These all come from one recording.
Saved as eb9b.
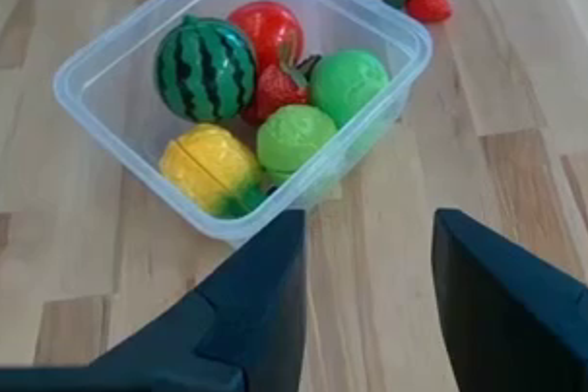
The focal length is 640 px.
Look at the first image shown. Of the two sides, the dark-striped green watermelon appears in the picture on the left.
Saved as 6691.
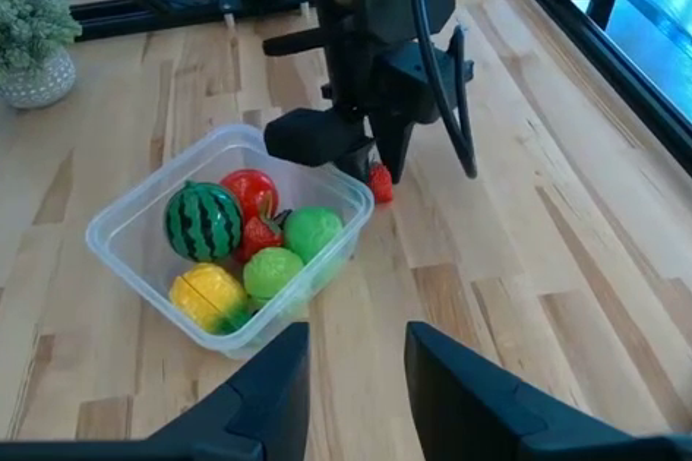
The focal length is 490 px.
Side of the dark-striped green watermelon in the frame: left.
